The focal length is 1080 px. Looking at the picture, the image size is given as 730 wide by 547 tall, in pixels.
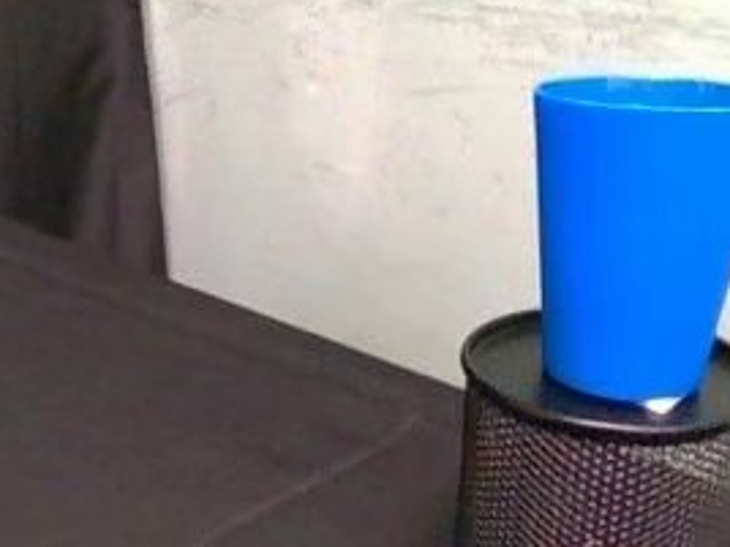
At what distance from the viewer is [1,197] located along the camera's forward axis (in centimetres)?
97.1

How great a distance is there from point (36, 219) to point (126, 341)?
488 millimetres

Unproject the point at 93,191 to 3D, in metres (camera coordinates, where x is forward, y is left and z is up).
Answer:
(1.059, 0.274, 0.083)

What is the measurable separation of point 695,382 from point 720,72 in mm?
432

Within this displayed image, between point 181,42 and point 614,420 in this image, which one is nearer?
point 614,420

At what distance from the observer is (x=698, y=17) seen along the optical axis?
698mm

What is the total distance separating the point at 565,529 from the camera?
303 mm

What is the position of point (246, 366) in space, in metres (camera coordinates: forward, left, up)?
(0.550, 0.062, -0.048)

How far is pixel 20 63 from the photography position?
0.951 metres

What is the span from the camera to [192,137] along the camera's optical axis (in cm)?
106.3

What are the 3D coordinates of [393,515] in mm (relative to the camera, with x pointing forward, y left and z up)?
(421, -10, -94)

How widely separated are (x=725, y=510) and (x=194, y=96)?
0.814 m

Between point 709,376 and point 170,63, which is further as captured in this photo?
point 170,63

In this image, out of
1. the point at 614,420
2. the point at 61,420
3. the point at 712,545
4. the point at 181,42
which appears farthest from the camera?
the point at 181,42

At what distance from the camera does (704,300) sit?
29.8cm

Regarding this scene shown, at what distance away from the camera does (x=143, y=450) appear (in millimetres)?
459

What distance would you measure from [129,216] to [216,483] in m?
0.692

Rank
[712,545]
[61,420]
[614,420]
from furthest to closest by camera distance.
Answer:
1. [61,420]
2. [712,545]
3. [614,420]

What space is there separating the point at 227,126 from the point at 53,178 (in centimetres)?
17.7

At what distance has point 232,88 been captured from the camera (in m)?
1.004

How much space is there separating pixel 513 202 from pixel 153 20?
1.462 feet

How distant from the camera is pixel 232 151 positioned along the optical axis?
102.5 centimetres

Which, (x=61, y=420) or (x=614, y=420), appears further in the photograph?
(x=61, y=420)
